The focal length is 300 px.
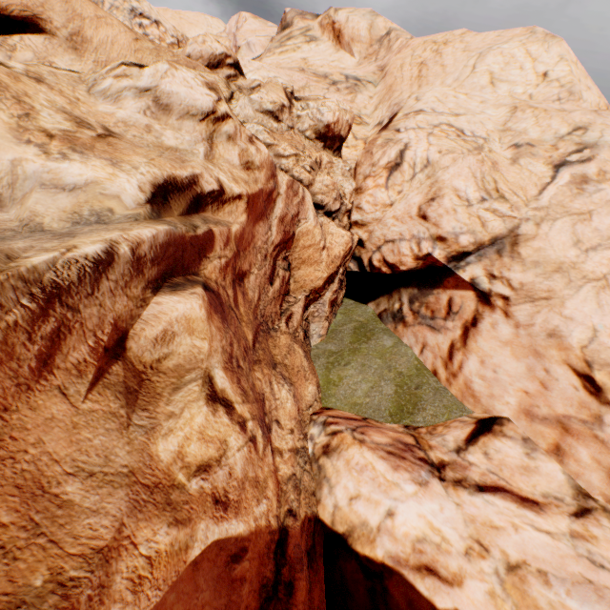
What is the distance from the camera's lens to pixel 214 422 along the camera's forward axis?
191 inches

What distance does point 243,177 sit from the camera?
23.7 feet

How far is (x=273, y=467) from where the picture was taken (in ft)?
22.4

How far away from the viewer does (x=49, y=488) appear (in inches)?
102

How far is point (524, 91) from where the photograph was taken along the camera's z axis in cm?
1521

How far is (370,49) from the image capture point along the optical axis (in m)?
26.7

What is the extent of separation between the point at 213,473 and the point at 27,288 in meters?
3.32

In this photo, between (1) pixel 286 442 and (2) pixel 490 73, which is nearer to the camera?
(1) pixel 286 442

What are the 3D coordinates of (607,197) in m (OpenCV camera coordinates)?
(10.16, -3.60, 10.24)

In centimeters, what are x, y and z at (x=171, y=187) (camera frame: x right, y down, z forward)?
(-243, -213, 553)

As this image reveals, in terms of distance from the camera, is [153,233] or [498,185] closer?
[153,233]

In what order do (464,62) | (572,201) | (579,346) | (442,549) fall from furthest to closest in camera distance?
(464,62) > (572,201) > (579,346) > (442,549)

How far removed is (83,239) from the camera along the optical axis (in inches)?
134

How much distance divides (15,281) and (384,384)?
40.5 feet

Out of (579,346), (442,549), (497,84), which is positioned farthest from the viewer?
(497,84)

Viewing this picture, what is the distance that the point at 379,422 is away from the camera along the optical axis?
11.5 m

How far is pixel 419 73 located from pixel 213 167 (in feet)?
63.5

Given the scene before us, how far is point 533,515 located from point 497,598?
242 centimetres

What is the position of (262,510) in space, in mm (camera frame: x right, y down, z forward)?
(-793, 3838, 5699)

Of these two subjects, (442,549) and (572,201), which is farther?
(572,201)

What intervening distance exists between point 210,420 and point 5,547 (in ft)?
8.86

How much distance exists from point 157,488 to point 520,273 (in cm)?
1187

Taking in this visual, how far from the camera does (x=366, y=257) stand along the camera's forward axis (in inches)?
615
